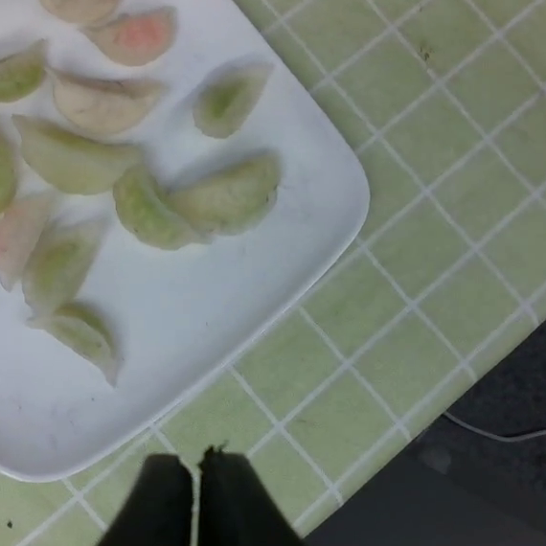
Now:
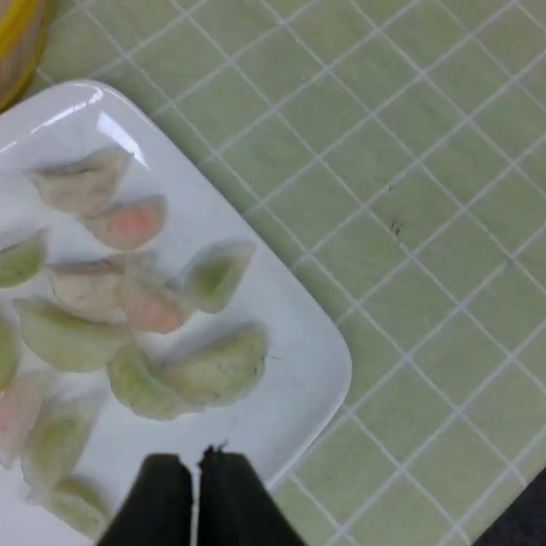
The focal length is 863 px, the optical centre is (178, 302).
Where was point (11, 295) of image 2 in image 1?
[10, 111]
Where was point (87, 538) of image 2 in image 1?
[91, 363]
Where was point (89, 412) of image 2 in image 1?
[93, 236]
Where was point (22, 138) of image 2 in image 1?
out of view
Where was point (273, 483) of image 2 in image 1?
[278, 317]
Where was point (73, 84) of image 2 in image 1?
out of view
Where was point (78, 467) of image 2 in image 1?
[80, 293]
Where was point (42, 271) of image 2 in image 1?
[43, 86]
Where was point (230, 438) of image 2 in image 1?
[237, 268]
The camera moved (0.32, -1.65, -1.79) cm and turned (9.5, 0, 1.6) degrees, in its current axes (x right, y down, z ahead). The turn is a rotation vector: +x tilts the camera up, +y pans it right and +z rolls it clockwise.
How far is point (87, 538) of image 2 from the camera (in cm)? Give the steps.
In image 1: (91, 363)
Lens distortion: small
Without the rotation = (91, 363) rotated by (-9.5, 0, -1.6) degrees = (93, 512)
Parallax in y = 512 - 538 = -26 px
Pixels from centre = 512 - 302 = 210 px
Depth = (focal length * move down - pixels from centre * move ahead) / parallax = (863 * (-1.65) - 210 * (-1.79)) / (-26) = (-1423.95 - (-375.9)) / (-26) = -1048.05 / (-26) = 40.3 cm
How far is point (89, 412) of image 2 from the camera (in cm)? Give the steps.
In image 1: (93, 236)
Lens distortion: small
Without the rotation = (93, 236) rotated by (-9.5, 0, -1.6) degrees = (93, 382)
Parallax in y = 382 - 412 = -30 px
Pixels from centre = 382 - 302 = 80 px
Depth = (focal length * move down - pixels from centre * move ahead) / parallax = (863 * (-1.65) - 80 * (-1.79)) / (-30) = (-1423.95 - (-143.2)) / (-30) = -1280.75 / (-30) = 42.7 cm
